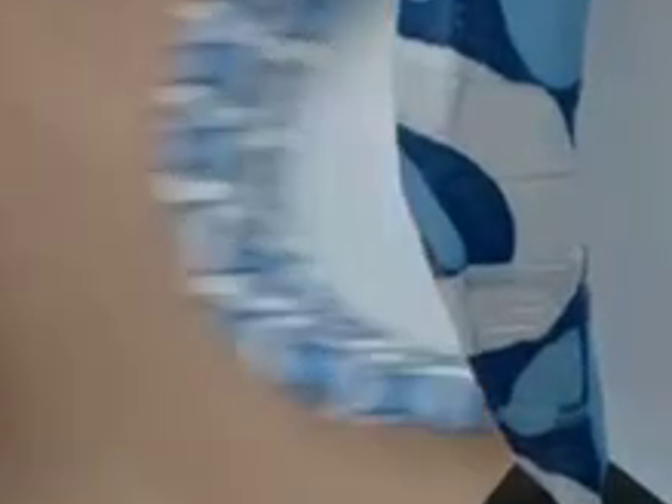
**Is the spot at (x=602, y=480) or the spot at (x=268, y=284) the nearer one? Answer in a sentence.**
In the depth comparison of the spot at (x=602, y=480) and the spot at (x=268, y=284), the closer one is the spot at (x=602, y=480).

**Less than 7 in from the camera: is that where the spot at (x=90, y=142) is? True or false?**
false

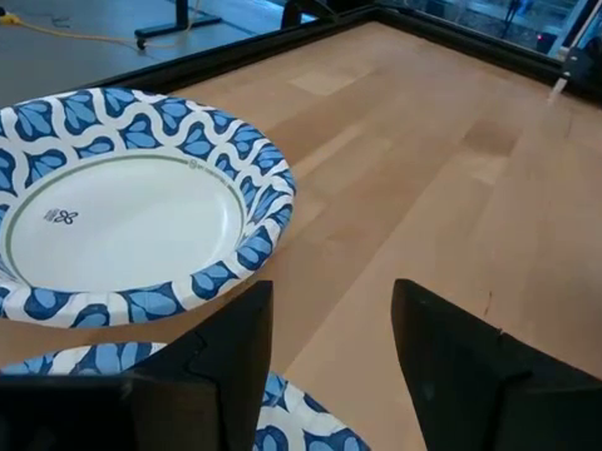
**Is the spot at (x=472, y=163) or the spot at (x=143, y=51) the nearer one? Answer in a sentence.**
In the depth comparison of the spot at (x=472, y=163) and the spot at (x=143, y=51), the closer one is the spot at (x=472, y=163).

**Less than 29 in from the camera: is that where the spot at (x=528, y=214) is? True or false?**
true

